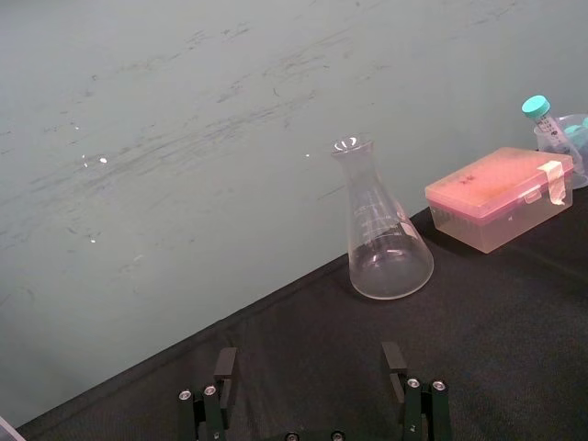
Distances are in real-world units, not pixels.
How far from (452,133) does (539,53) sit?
0.743 feet

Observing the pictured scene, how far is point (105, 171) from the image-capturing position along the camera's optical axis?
1.770 ft

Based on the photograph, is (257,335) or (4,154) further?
(4,154)

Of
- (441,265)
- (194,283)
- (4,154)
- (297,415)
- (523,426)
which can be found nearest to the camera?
(523,426)

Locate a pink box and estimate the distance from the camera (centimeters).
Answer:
(501, 195), 32.2 centimeters

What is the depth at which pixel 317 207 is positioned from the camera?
655 mm

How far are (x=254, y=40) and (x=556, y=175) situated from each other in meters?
0.438

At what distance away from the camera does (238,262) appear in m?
0.642

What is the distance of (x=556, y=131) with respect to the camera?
34.8cm

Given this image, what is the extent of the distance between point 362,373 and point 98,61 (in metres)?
0.519

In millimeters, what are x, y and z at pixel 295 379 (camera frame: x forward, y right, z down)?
(297, -1, 130)

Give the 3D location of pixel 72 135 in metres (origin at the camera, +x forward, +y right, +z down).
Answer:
(0.515, -0.321, -0.122)

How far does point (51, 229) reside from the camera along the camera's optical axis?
1.771ft

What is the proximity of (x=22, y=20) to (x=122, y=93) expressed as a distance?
14.1cm

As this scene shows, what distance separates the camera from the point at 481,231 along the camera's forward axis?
0.328 meters

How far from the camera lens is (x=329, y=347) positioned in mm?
314

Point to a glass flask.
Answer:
(385, 251)

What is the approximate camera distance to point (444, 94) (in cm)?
66.2

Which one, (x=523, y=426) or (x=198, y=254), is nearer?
(x=523, y=426)
